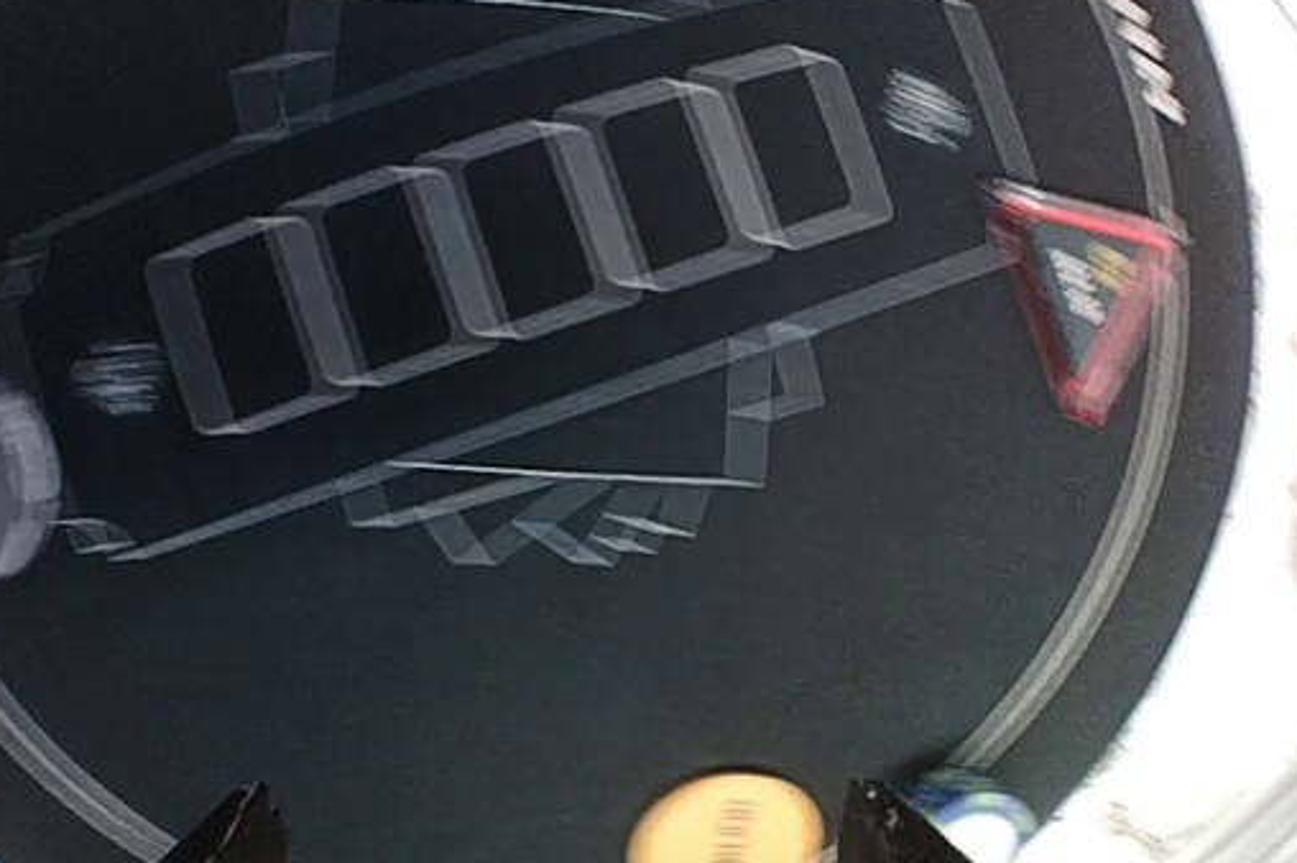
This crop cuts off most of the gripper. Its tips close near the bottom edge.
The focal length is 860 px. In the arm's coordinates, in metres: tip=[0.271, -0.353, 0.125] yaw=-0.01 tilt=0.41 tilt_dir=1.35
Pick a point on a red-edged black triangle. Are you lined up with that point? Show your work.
Red-edged black triangle: pixel (1094, 264)
Going straight down, the gripper lands at: (520, 596)
Error right in the picture ≈ 0.162 m
Error up in the picture ≈ 0.083 m
Picture right, in the arm's axes = (cos(yaw), sin(yaw)) = (cos(-0.01), sin(-0.01)) = (1.000, -0.010)
Picture up, in the arm's axes = (-sin(yaw), cos(yaw)) = (0.010, 1.000)
Move = error right × picture right + error up × picture up = 0.162 × (1.000, -0.010) + 0.083 × (0.010, 1.000) = (0.163, 0.081) m
New position = tip + move = (0.271, -0.353) + (0.163, 0.081) = (0.434, -0.272) m
Length of the move = √(0.163² + 0.081²) = 0.182 m
Lined up (within 0.02 m)? 0.182 ≥ 0.02, so no
